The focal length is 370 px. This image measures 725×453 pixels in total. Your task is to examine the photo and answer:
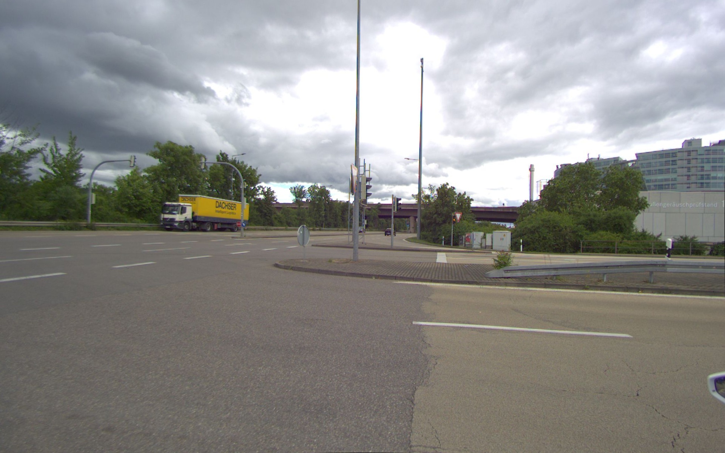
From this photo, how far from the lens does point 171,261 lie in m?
11.4

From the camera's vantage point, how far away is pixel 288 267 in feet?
36.8

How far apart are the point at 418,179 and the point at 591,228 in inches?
959

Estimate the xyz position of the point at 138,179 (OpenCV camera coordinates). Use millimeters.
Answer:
(-24587, -5173, 40195)

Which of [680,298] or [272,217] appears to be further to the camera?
[272,217]

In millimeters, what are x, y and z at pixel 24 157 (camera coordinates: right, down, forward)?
(-27705, -5645, 30254)

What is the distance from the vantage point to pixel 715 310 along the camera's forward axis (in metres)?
7.00

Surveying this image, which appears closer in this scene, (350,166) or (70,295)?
(70,295)

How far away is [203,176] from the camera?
49.5m

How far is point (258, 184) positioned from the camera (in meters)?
62.2

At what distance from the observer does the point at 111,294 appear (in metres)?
6.76

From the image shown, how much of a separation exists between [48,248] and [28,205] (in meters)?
22.6

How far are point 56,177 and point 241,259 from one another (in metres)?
31.0

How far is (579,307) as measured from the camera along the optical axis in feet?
22.4

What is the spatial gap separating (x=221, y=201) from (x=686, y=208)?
85.4 meters

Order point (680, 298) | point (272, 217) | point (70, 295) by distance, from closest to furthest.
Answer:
1. point (70, 295)
2. point (680, 298)
3. point (272, 217)

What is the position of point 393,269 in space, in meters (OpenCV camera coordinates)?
(0.84, 1.13, 10.92)

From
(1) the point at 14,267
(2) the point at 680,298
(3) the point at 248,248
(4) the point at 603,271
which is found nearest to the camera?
(2) the point at 680,298

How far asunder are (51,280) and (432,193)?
48.5 m

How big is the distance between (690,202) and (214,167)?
87.3 m

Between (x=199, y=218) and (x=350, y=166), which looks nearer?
(x=350, y=166)

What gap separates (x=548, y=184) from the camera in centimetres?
6012

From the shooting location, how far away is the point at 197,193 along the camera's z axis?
42.7 m
